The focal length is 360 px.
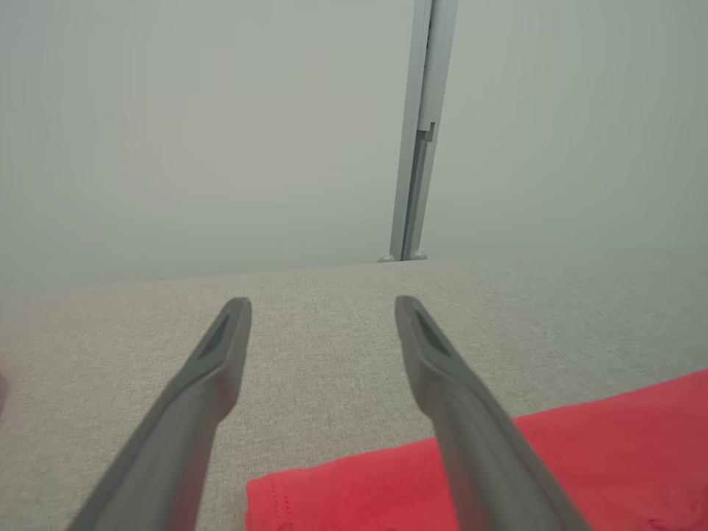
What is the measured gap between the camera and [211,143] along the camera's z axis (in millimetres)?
595

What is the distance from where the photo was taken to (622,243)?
946mm

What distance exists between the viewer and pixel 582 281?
0.423 metres

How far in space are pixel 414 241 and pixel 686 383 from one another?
22.60 inches

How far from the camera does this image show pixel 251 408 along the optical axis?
8.98 inches

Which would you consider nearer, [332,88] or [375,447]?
[375,447]

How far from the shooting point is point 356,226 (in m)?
0.739

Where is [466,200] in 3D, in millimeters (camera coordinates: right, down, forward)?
(234, -135, 788)

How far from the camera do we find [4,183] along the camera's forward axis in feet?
1.718

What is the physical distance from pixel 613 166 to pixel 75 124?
1.039 metres

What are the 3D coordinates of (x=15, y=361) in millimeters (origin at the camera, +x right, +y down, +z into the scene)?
(-267, 75, 258)

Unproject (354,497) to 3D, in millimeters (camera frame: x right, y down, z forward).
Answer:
(0, 112, 170)

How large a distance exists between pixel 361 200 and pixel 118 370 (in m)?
0.543

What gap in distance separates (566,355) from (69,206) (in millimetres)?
715

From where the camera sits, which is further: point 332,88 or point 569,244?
point 569,244

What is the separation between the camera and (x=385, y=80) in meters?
0.636

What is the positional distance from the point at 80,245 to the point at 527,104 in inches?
33.93

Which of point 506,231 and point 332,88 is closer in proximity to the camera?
point 332,88

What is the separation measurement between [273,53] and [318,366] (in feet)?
1.697

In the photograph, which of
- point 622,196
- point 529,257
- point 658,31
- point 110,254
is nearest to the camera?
point 529,257

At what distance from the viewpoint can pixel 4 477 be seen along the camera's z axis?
17.4 cm

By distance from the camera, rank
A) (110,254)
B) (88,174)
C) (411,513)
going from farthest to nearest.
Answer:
(110,254)
(88,174)
(411,513)

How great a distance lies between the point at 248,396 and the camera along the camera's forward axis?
0.237 metres
